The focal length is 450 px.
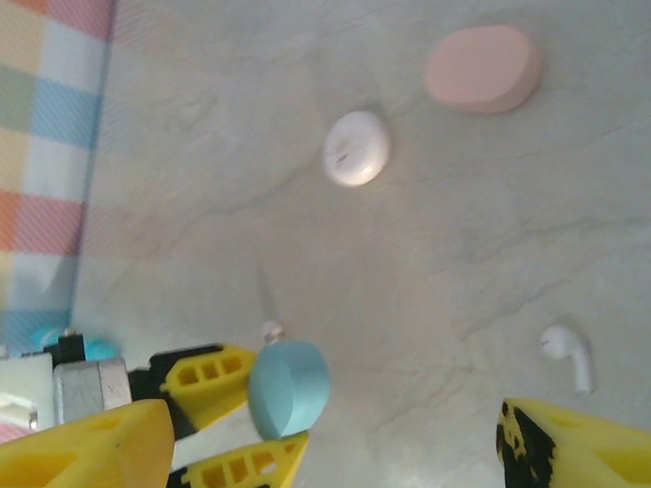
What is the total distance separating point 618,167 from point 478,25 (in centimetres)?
11.9

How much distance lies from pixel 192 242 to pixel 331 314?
20.3 cm

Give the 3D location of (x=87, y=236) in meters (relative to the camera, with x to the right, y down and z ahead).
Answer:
(-0.353, -0.011, 0.661)

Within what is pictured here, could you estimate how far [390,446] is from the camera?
0.274 meters

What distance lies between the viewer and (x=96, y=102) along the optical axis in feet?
2.375

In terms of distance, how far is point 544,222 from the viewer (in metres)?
0.227

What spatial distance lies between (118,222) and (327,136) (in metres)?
0.374

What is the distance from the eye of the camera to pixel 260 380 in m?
0.226

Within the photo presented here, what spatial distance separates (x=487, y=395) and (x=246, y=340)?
0.210 metres

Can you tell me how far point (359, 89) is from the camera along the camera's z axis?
0.323 meters

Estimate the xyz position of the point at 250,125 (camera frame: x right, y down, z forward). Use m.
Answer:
(-0.068, -0.107, 0.410)

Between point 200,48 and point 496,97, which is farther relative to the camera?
point 200,48

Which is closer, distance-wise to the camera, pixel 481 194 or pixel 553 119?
pixel 553 119

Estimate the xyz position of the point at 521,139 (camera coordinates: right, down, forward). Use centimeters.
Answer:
(10.5, -5.6, 24.0)

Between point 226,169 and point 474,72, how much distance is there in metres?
0.260

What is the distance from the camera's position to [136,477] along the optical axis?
77 millimetres

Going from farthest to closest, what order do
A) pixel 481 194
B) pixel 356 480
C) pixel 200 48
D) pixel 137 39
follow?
1. pixel 137 39
2. pixel 200 48
3. pixel 356 480
4. pixel 481 194

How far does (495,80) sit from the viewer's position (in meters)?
0.228

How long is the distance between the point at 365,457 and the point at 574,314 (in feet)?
0.518

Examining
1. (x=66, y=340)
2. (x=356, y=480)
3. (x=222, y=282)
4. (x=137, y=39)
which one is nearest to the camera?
(x=66, y=340)

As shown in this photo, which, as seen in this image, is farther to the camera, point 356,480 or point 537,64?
point 356,480

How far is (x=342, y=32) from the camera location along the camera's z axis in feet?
1.119

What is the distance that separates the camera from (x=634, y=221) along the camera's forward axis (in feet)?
0.658
